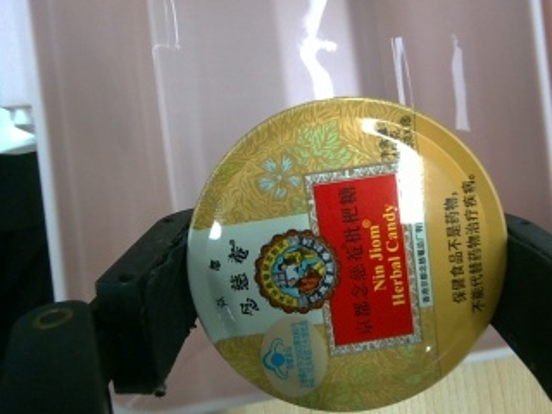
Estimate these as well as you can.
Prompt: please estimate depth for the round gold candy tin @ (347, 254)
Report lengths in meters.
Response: 0.08 meters

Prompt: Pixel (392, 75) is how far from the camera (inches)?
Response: 9 inches

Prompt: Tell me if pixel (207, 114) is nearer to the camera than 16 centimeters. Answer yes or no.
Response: no

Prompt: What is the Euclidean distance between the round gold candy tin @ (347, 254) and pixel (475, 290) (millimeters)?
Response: 29 millimeters

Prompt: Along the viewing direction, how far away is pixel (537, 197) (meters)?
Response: 0.12 meters

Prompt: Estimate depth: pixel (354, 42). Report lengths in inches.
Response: 9 inches

